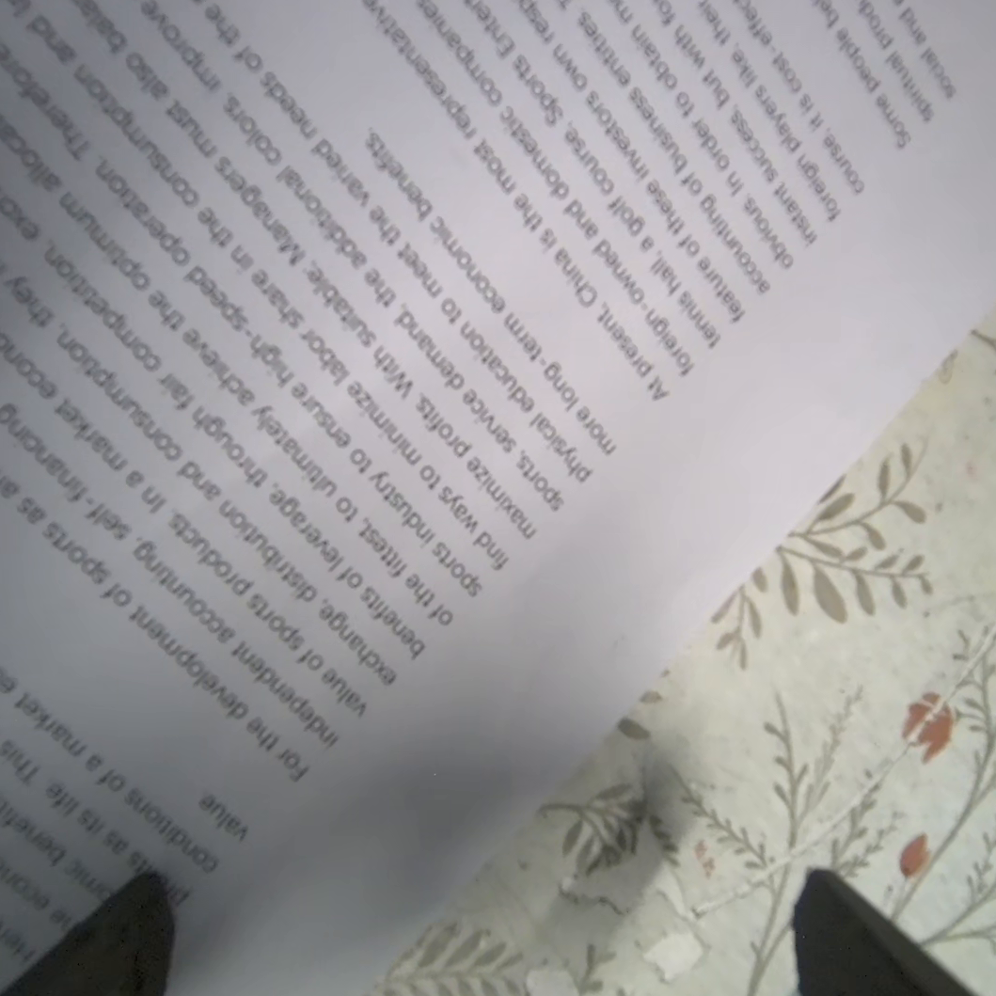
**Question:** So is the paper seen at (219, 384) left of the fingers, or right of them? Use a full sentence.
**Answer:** Compared with the jaws, the paper seen at (219, 384) is off to the left.

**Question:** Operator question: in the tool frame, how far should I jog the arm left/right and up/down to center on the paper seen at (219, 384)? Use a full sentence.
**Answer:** To center the paper seen at (219, 384) on the tool axis, the gripper moves 0.037m left and 0.066m up.

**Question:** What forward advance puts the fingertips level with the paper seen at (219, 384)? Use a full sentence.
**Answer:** Ignoring sideways offset, the paper seen at (219, 384) is ahead of the fingertips along the approach axis by 0.033m.

